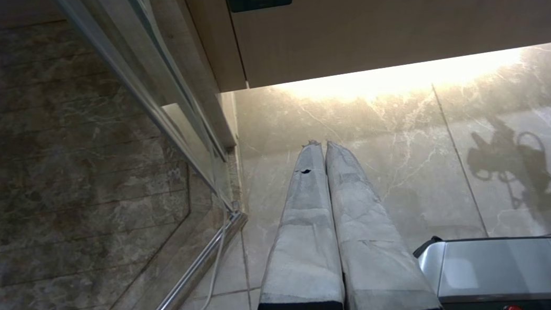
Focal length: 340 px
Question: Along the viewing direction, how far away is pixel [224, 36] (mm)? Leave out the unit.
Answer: 590

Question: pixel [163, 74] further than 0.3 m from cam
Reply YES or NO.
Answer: YES

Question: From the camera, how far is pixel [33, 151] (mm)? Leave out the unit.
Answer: 901

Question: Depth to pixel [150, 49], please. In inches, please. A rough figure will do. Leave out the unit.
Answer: 15

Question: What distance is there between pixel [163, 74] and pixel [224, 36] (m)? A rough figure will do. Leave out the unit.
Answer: 0.19

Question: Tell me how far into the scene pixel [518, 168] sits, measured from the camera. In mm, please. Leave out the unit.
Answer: 837

